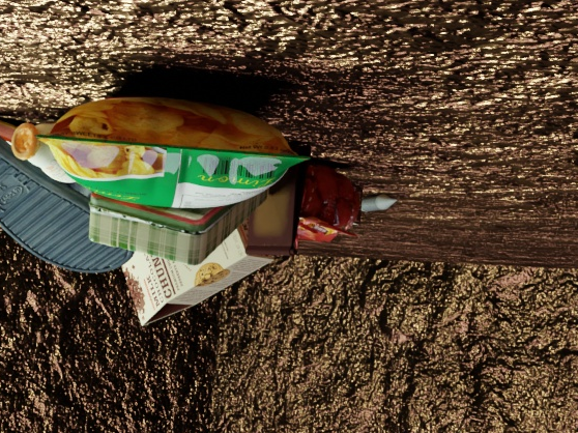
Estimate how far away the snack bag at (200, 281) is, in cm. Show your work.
Edges: (137, 316), (273, 259)
True span ≈ 19.8 cm
Span in pixels = √((273 − 137)² + (316 − 259)²) = 147 px
Focal length ≈ 950 px
Depth = focal length × true span ÷ span in pixels = 950 × 19.8 ÷ 147 = 128.0 cm
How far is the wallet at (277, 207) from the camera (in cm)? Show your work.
Edges: (289, 169), (279, 257)
True span ≈ 9.2 cm
Span in pixels = √((289 − 279)² + (257 − 169)²) = 89 px
Depth = focal length × true span ÷ span in pixels = 950 × 9.2 ÷ 89 = 98.2 cm
